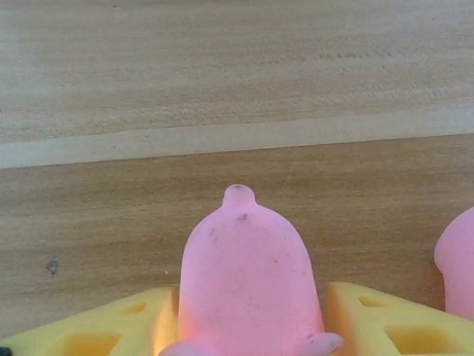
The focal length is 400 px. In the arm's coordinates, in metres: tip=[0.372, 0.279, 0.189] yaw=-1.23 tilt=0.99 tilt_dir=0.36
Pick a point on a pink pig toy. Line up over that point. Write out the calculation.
Pink pig toy: pixel (254, 341)
Spot straight below the gripper: (252, 303)
Error right in the image: about 0.001 m
Error up in the image: about -0.010 m
Image right, in the arm's axes = (cos(yaw), sin(yaw)) = (cos(-1.23), sin(-1.23)) = (0.334, -0.942)
Image up, in the arm's axes = (-sin(yaw), cos(yaw)) = (0.942, 0.334)
Move = error right * image right + error up * image up = 0.001 * (0.334, -0.942) + (-0.010) * (0.942, 0.334) = (-0.009, -0.004) m
New position = tip + move = (0.372, 0.279) + (-0.009, -0.004) = (0.363, 0.275) m
Distance to move = sqrt((-0.009)^2 + (-0.004)^2) = 0.010 m
Lined up before the move (within 0.02 m)? 0.010 < 0.02, so yes
